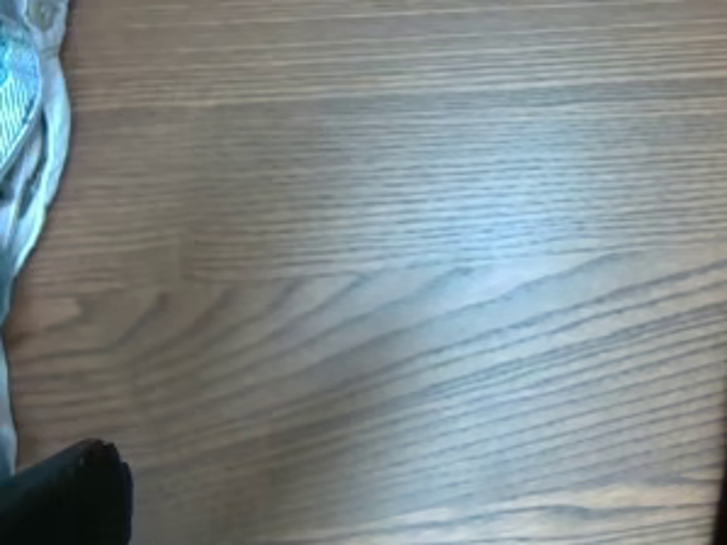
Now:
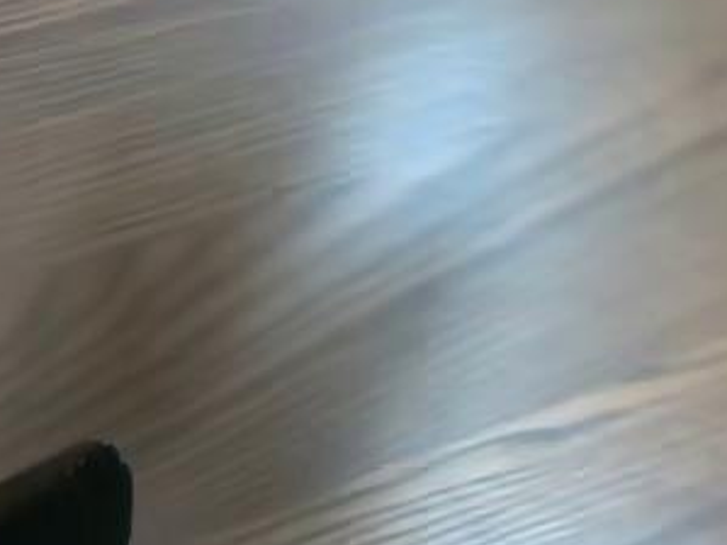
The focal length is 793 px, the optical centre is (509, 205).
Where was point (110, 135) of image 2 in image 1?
[303, 191]
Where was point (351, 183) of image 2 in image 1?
[470, 266]
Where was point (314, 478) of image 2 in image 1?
[388, 497]
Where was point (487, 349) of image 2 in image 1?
[546, 422]
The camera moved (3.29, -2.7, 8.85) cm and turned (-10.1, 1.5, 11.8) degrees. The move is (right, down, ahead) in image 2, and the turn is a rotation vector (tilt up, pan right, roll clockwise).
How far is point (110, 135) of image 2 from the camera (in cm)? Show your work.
In image 1: (303, 191)
Lens distortion: small
Corrected for the turn = (303, 191) rotated by (10.1, -1.5, -11.8) degrees = (265, 96)
Shift in x = 265 - 110 = 155 px
Pixels from centre = 265 - 509 = -244 px
Depth = (focal length · move right - pixels from centre · move ahead) / shift = (793 · 3.29 - (-244) · 8.85) / 155 = (2608.97 - (-2159.4)) / 155 = 4768.37 / 155 = 30.8 cm
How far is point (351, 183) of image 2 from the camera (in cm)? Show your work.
In image 1: (470, 266)
Lens distortion: small
Corrected for the turn = (470, 266) rotated by (10.1, -1.5, -11.8) degrees = (448, 136)
Shift in x = 448 - 351 = 97 px
Pixels from centre = 448 - 509 = -61 px
Depth = (focal length · move right - pixels from centre · move ahead) / shift = (793 · 3.29 - (-61) · 8.85) / 97 = (2608.97 - (-539.85)) / 97 = 3148.82 / 97 = 32.5 cm
